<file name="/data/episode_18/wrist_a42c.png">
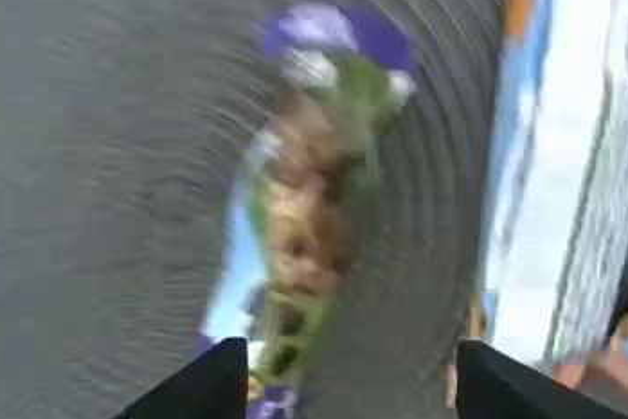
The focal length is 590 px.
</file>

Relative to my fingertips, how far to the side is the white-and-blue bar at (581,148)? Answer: 0.048 m right.
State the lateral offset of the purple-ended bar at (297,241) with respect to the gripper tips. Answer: 0.010 m left.
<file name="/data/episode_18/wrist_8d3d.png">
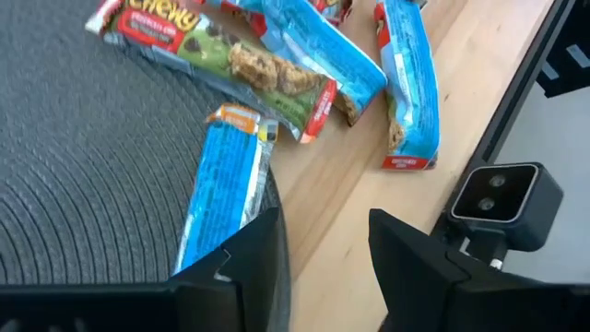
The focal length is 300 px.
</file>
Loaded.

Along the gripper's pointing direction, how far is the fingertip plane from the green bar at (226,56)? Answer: 0.059 m.
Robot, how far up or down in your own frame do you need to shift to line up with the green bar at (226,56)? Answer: 0.057 m up.
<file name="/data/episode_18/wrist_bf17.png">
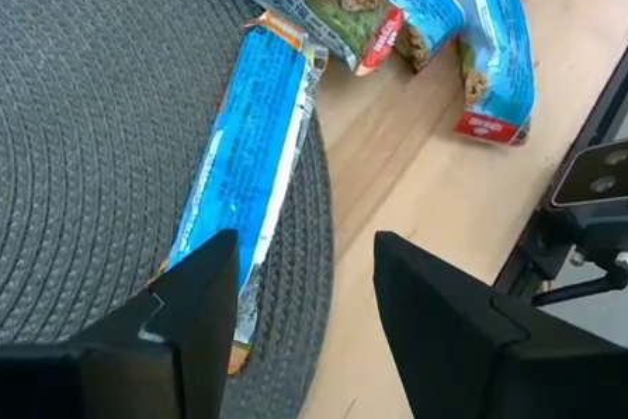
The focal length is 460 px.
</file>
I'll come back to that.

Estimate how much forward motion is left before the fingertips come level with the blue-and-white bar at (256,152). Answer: 0.055 m.
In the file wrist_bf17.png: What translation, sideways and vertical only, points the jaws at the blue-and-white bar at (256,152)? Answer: 0.014 m left, 0.007 m up.
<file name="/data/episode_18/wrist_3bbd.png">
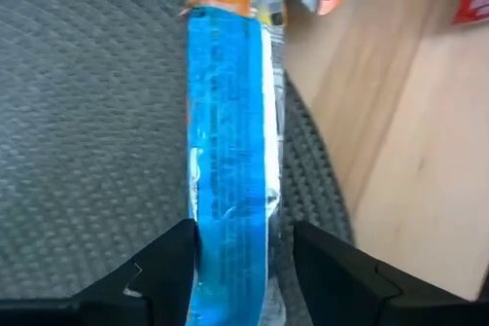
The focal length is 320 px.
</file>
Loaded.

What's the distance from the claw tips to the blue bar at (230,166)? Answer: 0.025 m.
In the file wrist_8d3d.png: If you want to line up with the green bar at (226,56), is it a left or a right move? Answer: Left.
